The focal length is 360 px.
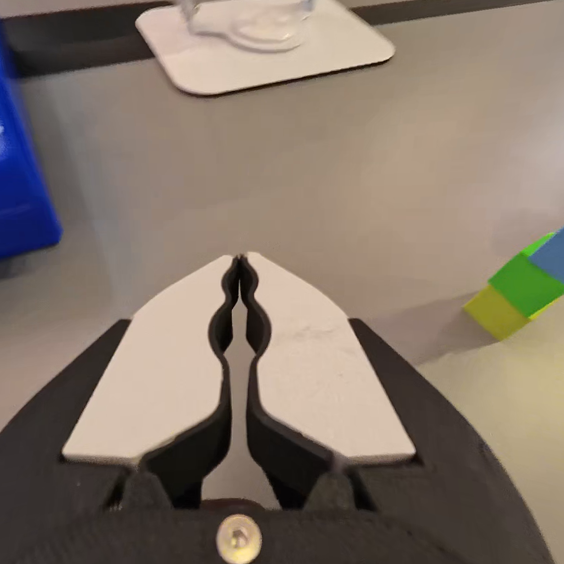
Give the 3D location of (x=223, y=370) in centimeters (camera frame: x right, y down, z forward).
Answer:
(-1.4, 1.9, 7.8)

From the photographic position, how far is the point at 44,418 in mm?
64

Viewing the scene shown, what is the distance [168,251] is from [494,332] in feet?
0.622

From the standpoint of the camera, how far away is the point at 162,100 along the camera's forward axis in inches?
11.53

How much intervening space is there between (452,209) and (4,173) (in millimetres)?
264

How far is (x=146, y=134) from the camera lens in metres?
0.267

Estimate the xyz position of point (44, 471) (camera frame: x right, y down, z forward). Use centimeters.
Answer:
(-4.0, 3.2, 5.6)

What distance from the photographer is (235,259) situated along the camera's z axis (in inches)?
4.96

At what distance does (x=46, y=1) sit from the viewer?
0.361 m

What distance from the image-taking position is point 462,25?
43.9 cm

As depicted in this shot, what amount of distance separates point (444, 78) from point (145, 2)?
12.68 inches

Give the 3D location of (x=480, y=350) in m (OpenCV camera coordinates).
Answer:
(0.104, 0.037, 0.208)

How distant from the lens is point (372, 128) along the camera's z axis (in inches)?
12.15

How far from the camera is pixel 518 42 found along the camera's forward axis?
42.9 centimetres

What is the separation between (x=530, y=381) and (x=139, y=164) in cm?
26.9

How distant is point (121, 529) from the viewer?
0.154ft
